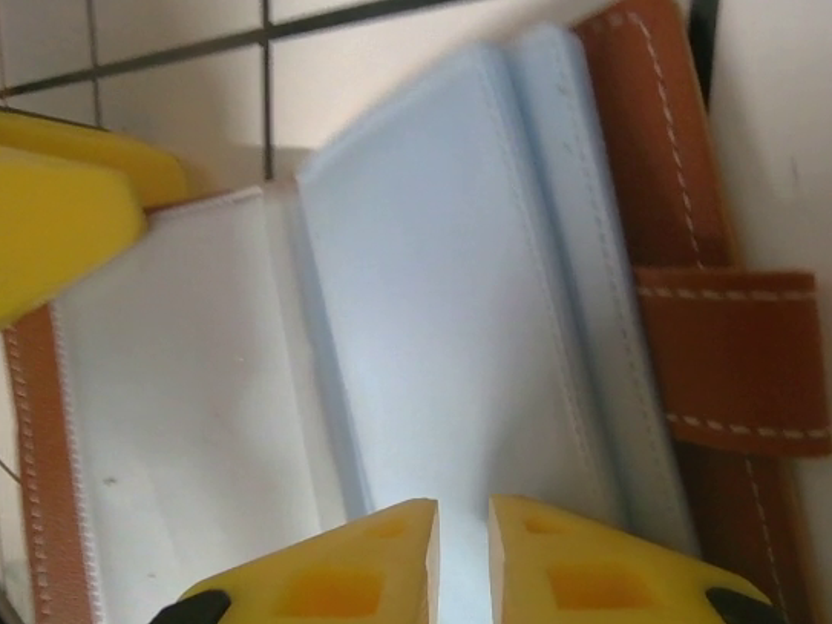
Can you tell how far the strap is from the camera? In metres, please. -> ~0.074 m
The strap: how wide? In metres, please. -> ~0.019 m
